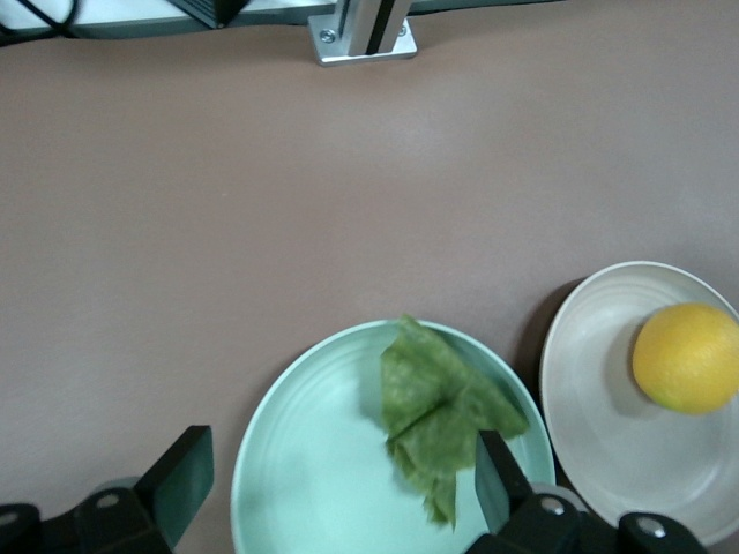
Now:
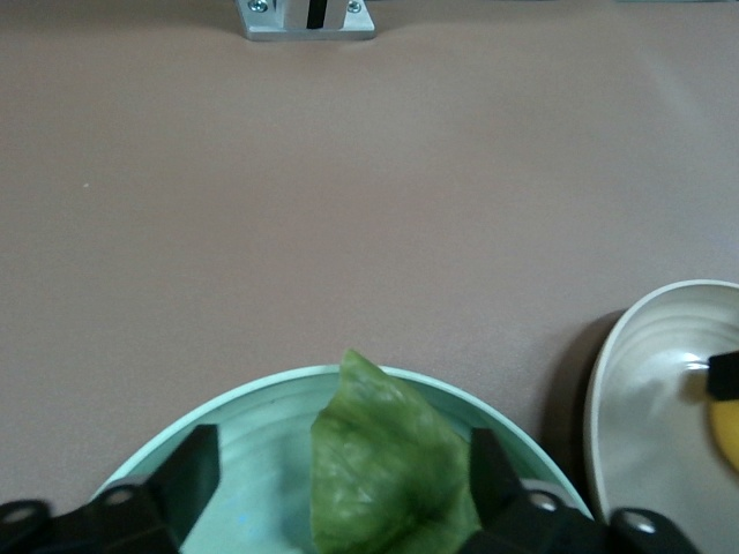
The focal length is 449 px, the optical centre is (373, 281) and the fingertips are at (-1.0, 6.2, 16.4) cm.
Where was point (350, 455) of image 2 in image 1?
[401, 371]
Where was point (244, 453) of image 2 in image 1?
[337, 368]
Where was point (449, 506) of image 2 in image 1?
[455, 398]
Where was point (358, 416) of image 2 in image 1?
[407, 350]
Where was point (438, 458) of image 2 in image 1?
[450, 373]
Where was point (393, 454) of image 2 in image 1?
[425, 370]
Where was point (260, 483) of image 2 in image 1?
[347, 383]
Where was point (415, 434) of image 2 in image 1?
[438, 360]
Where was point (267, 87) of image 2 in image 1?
[337, 108]
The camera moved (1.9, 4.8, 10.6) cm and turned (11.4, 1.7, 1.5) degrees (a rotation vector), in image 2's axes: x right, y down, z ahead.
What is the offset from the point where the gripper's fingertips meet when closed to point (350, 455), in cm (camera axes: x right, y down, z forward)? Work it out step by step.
Same point in image 1: (401, 371)
Lens distortion: small
Without the rotation = (401, 371) rotated by (-11.4, -1.7, -1.5) degrees = (393, 468)
Parallax in x = 393 − 350 = 43 px
Pixels from centre = 393 − 373 = 20 px
Depth = (focal length × move right − pixels from centre × move ahead) / parallax = (449 × 1.9 − 20 × 10.6) / 43 = (853.1 − 212) / 43 = 641.1 / 43 = 14.9 cm
Right of the camera = (x − centre x) × depth / focal length = (350 − 373) × 14.9 / 449 = -0.8 cm
Down from the camera = (y − centre y) × depth / focal length = (455 − 281) × 14.9 / 449 = 5.8 cm
From the fingertips = (right, down, depth) − fingertips = (-0.8, 5.8, 14.9) − (-1.0, 6.2, 16.4) = (0.2, -0.4, -1.5) cm
Would the fingertips close on that exact spot? yes
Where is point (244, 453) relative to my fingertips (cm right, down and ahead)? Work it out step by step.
Same point in image 1: (337, 368)
Lens distortion: small
Without the rotation = (337, 368) rotated by (-11.4, -1.7, -1.5) degrees = (325, 467)
Parallax in x = 325 − 244 = 81 px
Pixels from centre = 325 − 373 = -48 px
Depth = (focal length × move right − pixels from centre × move ahead) / parallax = (449 × 1.9 − (-48) × 10.6) / 81 = (853.1 − (-508.8)) / 81 = 1361.9 / 81 = 16.8 cm
Right of the camera = (x − centre x) × depth / focal length = (244 − 373) × 16.8 / 449 = -4.8 cm
Down from the camera = (y − centre y) × depth / focal length = (453 − 281) × 16.8 / 449 = 6.4 cm
From the fingertips = (right, down, depth) − fingertips = (-4.8, 6.4, 16.8) − (-1.0, 6.2, 16.4) = (-3.8, 0.2, 0.4) cm
Would the fingertips close on that exact spot? maybe
